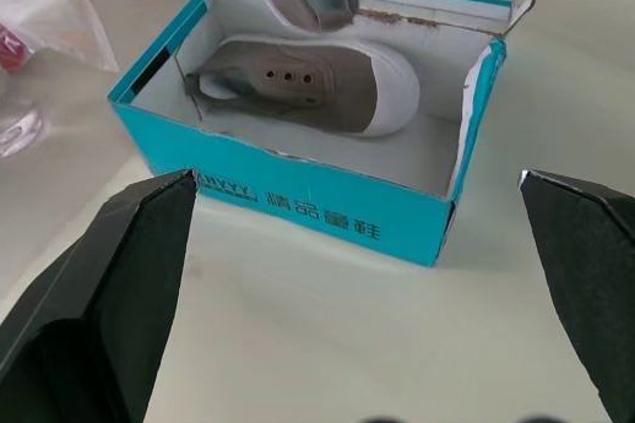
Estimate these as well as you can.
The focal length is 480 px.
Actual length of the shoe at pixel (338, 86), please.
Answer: Roughly 0.147 meters
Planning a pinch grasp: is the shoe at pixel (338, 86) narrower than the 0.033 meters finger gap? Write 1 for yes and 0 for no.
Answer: 0
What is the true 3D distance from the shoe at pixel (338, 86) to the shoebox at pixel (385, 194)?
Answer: Roughly 0.087 meters
